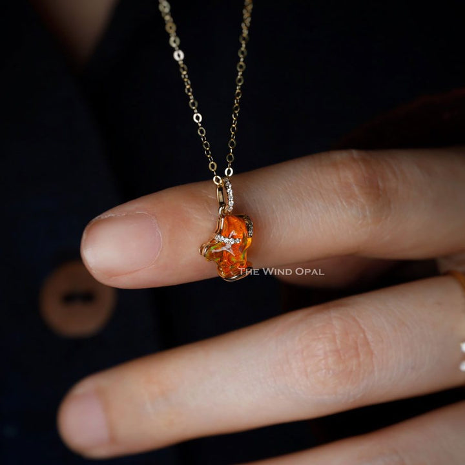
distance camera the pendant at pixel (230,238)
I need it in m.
0.131 metres.

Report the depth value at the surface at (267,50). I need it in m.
0.174 metres.

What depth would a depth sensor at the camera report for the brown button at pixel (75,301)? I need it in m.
0.166 metres.

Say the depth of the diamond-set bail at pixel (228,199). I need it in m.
0.136 metres.

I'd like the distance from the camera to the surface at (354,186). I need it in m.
0.146 metres.

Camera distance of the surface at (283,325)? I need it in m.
0.149 metres.

